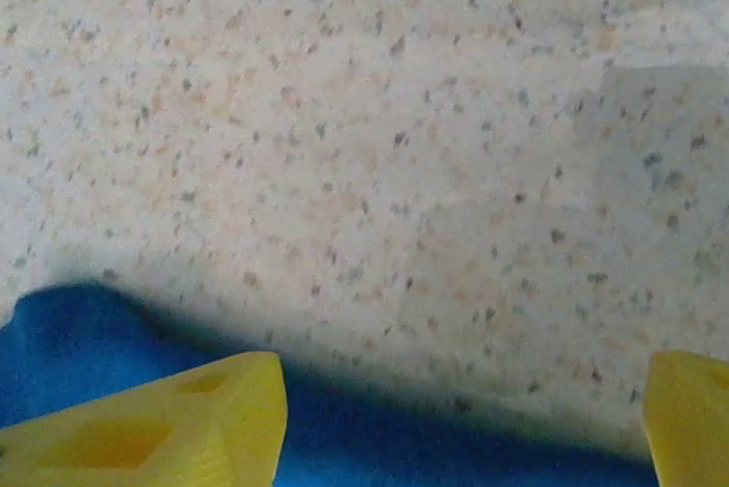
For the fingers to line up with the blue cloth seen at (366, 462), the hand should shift 0.7 inches left.
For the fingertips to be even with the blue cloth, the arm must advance 0.5 inches.
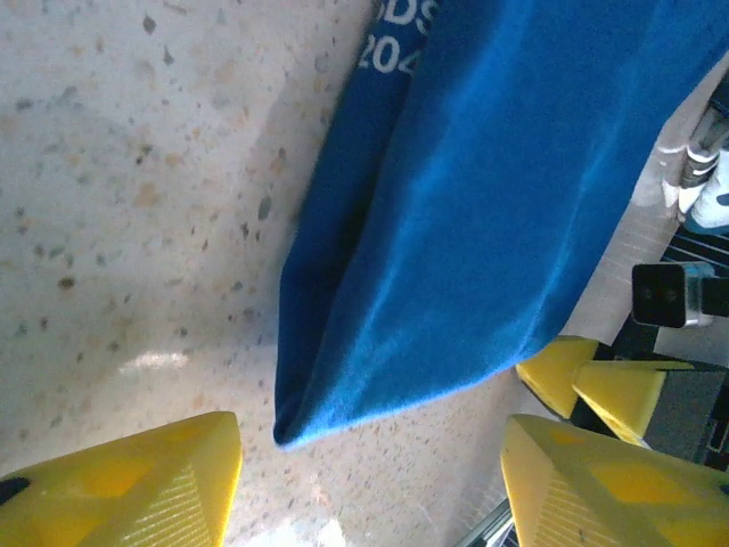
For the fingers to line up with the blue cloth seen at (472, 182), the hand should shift 1.1 inches right.
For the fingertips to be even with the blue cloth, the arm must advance 2.2 inches.
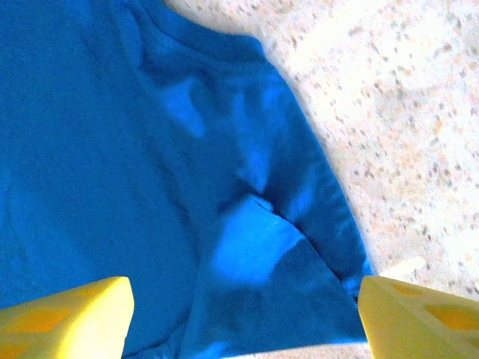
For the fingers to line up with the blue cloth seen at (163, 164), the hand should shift 2.5 inches left.
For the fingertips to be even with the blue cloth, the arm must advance 5.9 inches.
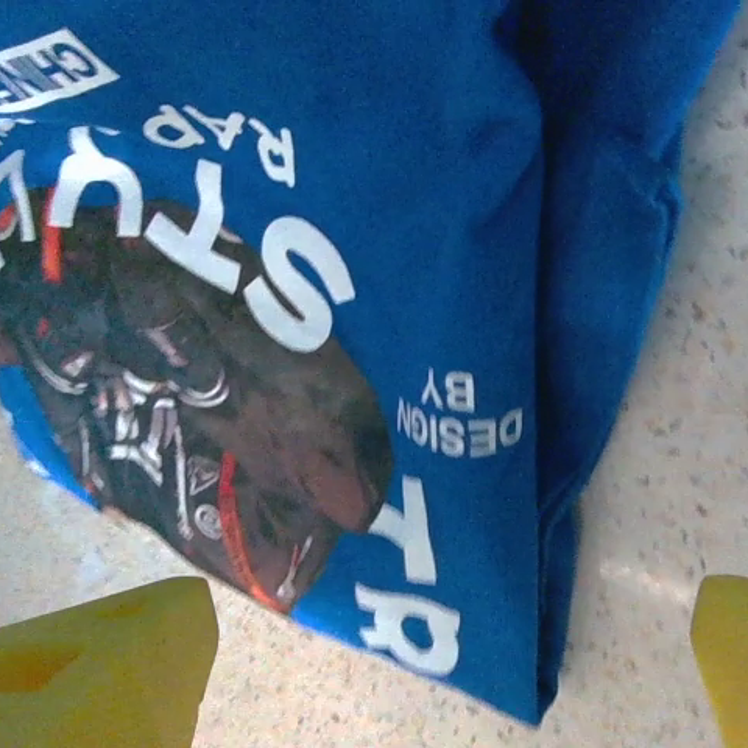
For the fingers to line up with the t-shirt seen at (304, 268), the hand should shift 1.3 inches left.
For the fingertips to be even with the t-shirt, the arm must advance 2.7 inches.
